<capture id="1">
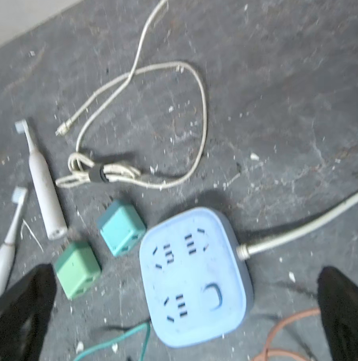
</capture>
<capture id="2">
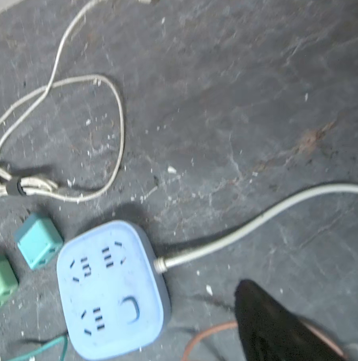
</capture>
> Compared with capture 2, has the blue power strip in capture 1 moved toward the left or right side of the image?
right
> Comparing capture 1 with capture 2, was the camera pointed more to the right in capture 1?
no
